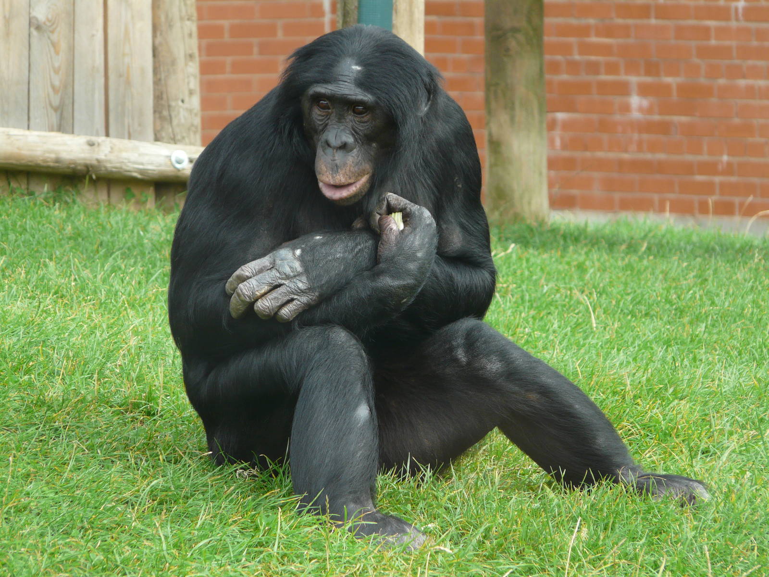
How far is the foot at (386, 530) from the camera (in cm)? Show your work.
Endpoints: (349, 518), (424, 541)
True size ~ 11.6 cm
Apparent size = sqrt((424 - 349)**2 + (541 - 518)**2) = 78 px
Focal length ~ 6470 px
Distance = focal length * true size / apparent size = 6470 * 11.6 / 78 = 962.2 cm
